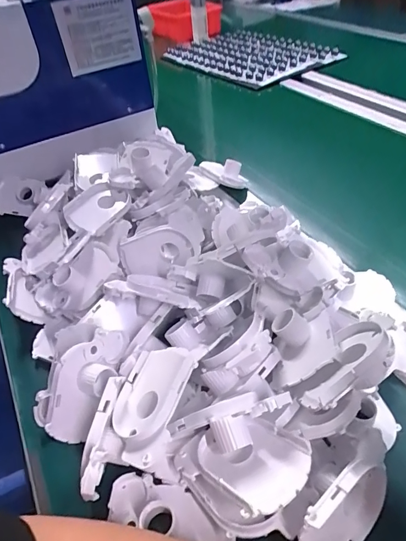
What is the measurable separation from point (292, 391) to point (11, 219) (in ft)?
1.72

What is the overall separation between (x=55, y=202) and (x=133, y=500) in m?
0.37

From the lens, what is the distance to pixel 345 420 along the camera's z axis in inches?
11.81

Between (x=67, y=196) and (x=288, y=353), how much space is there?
1.174ft

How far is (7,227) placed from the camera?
0.64 m

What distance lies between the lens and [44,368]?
44.2 centimetres

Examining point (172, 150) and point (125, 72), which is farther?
point (125, 72)

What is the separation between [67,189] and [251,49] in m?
0.85

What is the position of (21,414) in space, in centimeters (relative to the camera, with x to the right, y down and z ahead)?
(-18.2, 14.5, 39.4)

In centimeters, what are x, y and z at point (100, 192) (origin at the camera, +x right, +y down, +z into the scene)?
(-13.5, -10.3, 51.9)

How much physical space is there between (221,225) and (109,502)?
0.30m

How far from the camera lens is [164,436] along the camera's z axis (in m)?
0.30

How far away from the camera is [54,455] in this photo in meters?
0.38

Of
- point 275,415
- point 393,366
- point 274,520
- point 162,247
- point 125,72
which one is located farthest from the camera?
point 125,72

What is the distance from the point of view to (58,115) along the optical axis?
2.451 ft

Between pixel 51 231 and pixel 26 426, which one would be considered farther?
pixel 51 231

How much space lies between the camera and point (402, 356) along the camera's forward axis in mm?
367

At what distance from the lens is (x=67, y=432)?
0.34m

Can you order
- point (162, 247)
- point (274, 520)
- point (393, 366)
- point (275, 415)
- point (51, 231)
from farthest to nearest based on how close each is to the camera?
point (51, 231) → point (162, 247) → point (393, 366) → point (275, 415) → point (274, 520)

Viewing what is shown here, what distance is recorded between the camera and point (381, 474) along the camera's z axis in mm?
307

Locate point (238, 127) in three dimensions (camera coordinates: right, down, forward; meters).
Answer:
(0.109, -0.438, 1.207)

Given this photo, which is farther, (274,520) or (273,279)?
(273,279)

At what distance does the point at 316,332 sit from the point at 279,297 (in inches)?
2.98
